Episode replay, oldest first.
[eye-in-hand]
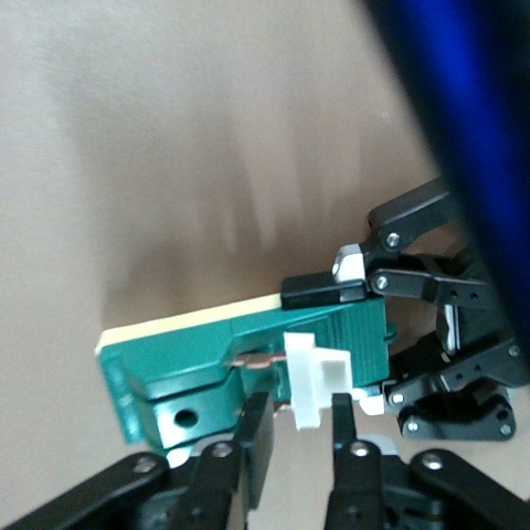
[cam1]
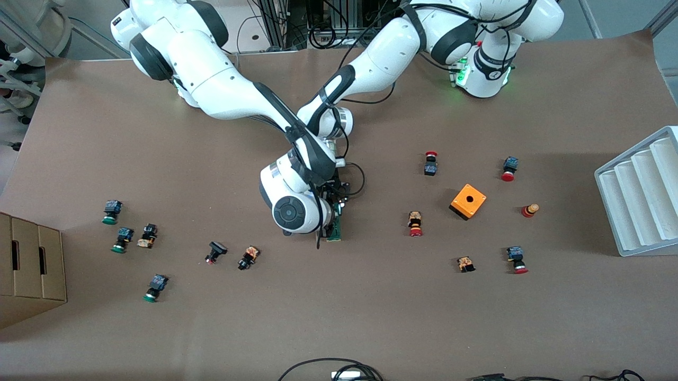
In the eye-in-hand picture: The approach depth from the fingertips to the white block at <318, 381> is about 8 mm.
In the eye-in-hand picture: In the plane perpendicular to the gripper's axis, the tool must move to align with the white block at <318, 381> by 7 mm right and 13 mm up.
